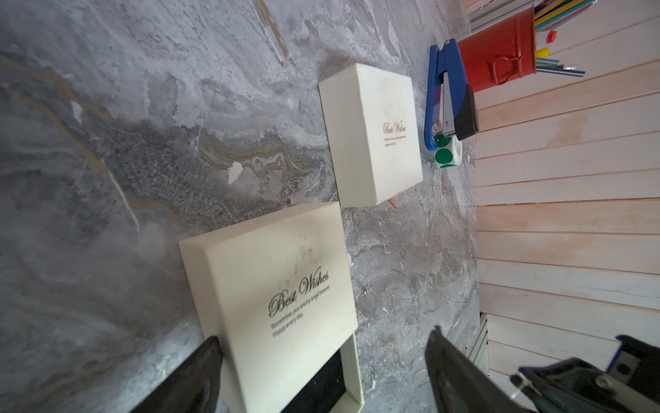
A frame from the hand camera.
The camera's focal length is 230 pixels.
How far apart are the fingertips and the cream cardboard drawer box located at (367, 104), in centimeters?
13.9 cm away.
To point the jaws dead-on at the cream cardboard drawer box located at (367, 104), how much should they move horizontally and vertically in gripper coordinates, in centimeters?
It's 3.0 cm to the right and 7.8 cm up.
